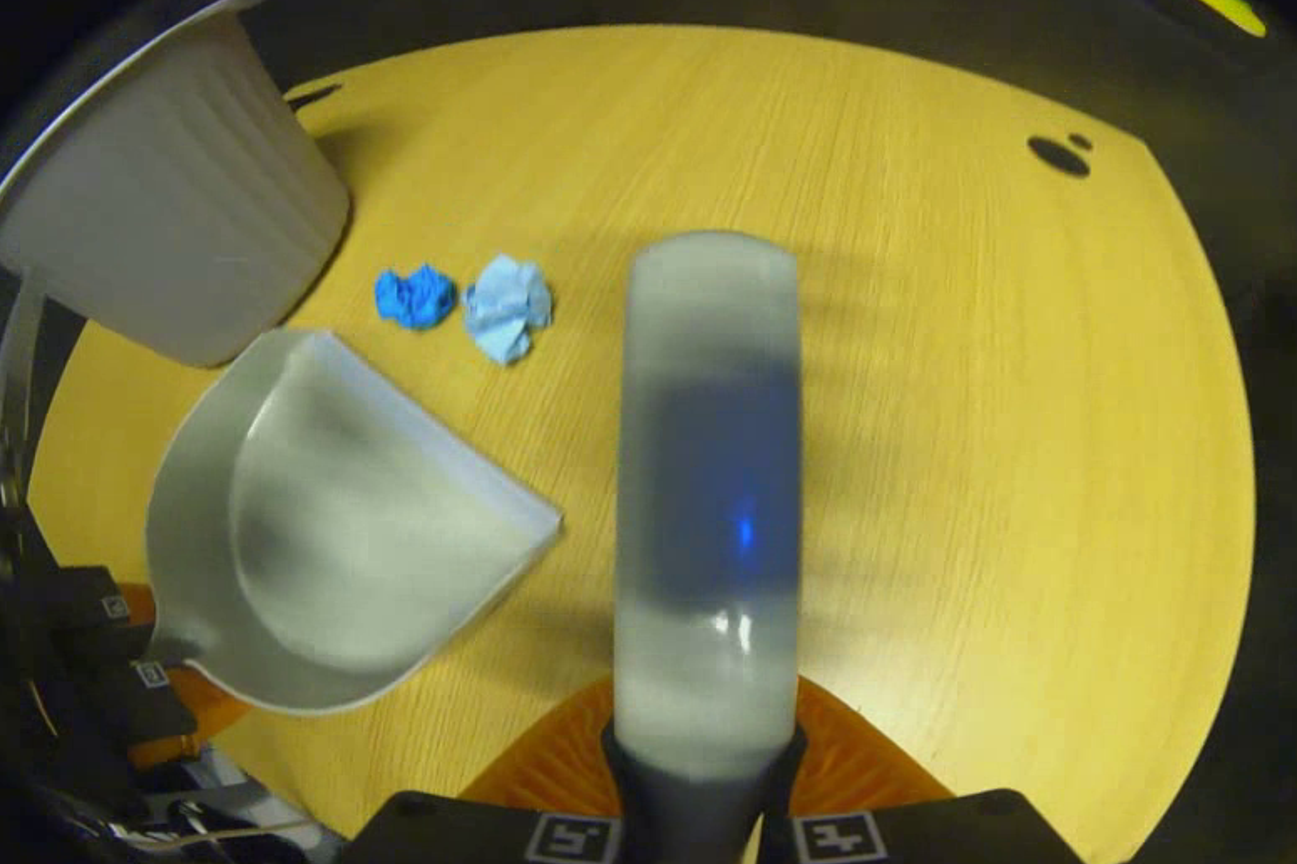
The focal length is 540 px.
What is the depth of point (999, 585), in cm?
19.9
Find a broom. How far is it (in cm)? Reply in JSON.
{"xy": [707, 503], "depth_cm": 9.6}
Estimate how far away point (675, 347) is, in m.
0.102
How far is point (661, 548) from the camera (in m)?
0.097
